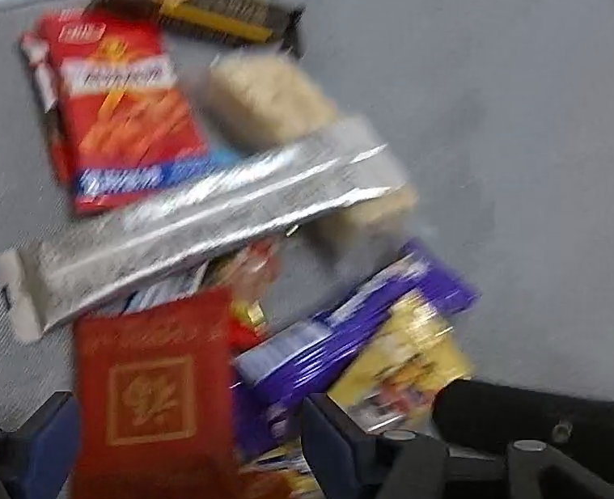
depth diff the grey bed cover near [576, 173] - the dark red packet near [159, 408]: 6.7 in
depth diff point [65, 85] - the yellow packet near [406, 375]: 2.3 in
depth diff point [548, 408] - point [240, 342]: -1.1 in
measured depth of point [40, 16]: 11.7 in
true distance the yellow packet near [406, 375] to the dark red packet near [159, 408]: 3.3 in
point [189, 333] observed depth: 7.8 in
